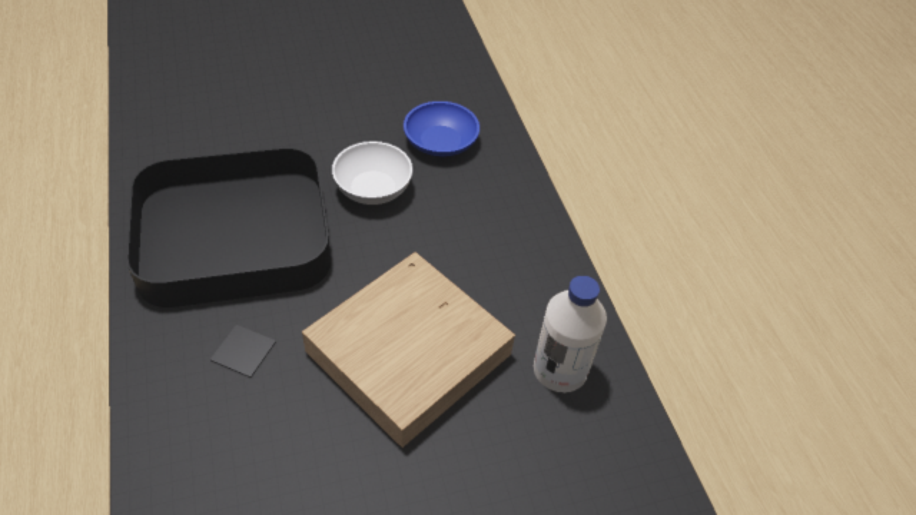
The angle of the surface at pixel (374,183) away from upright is 90°.
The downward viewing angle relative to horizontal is 50°.
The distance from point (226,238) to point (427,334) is 30.9 cm.
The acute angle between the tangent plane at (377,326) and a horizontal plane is 0°.
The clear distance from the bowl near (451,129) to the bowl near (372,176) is 3.2 cm.
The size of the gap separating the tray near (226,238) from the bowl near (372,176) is 1.8 cm.
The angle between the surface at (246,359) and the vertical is 90°.
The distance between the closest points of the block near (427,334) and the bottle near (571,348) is 2.8 cm.
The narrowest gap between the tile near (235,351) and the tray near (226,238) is 4.0 cm.
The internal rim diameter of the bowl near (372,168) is 10.1 cm.
